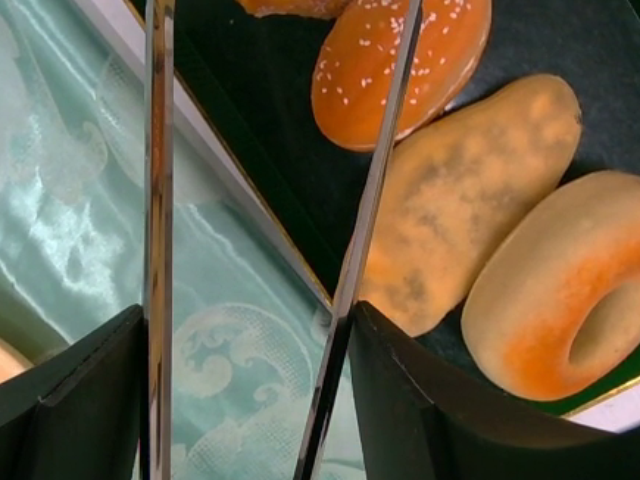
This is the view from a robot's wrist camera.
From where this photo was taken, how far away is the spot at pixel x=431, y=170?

The spot at pixel x=431, y=170 is at a depth of 9.0 inches.

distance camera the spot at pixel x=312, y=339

The camera depth at the spot at pixel x=312, y=339 is 11.0 inches.

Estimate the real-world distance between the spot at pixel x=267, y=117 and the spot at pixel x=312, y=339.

Measured point to point, the spot at pixel x=267, y=117 and the spot at pixel x=312, y=339 are 4.2 inches apart.

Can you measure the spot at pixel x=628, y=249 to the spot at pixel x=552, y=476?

The segment joining the spot at pixel x=628, y=249 and the spot at pixel x=552, y=476 has a length of 7.0 inches.

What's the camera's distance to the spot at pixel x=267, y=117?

Along the camera's viewing axis, the spot at pixel x=267, y=117 is 10.5 inches out.

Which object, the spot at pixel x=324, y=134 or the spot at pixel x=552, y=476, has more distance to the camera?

Of the two, the spot at pixel x=324, y=134 and the spot at pixel x=552, y=476, the farther is the spot at pixel x=324, y=134.

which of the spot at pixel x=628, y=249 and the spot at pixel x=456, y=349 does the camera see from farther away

Comparing the spot at pixel x=456, y=349 and the spot at pixel x=628, y=249, the more distant object is the spot at pixel x=456, y=349.

